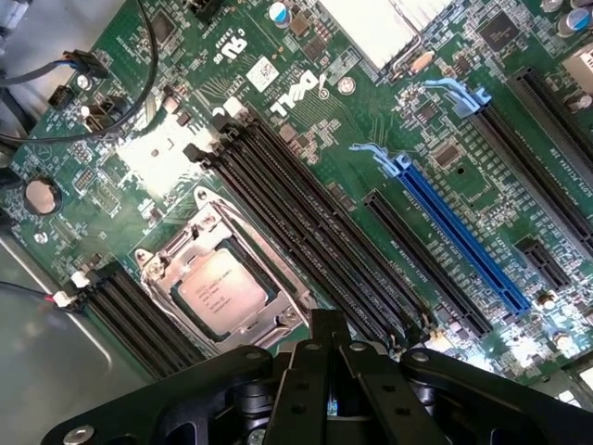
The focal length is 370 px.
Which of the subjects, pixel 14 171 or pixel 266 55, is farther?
pixel 14 171

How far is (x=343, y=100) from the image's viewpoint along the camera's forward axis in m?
0.17

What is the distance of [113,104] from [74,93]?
0.115ft

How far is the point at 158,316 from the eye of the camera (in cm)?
22.1

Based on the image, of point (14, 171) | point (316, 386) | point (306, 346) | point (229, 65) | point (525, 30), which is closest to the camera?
point (316, 386)

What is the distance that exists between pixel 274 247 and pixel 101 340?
0.443 ft

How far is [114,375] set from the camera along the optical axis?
0.23 meters

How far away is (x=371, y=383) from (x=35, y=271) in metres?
0.23

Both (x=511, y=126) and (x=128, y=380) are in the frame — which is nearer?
(x=511, y=126)

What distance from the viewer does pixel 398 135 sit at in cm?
17.3

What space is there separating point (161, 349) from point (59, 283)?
8.1 centimetres

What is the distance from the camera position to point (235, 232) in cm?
19.6

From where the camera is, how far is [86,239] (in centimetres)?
22.2

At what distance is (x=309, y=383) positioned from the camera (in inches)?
3.45

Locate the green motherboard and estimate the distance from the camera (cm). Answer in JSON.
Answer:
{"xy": [306, 88], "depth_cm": 17.6}

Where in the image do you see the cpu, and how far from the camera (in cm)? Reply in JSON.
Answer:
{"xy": [220, 293], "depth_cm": 20.3}

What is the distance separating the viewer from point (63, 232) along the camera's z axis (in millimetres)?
224

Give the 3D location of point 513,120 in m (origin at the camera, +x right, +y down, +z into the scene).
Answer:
(0.097, -0.047, 0.161)

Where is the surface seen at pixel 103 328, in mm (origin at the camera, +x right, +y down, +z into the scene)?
(-124, 66, 233)
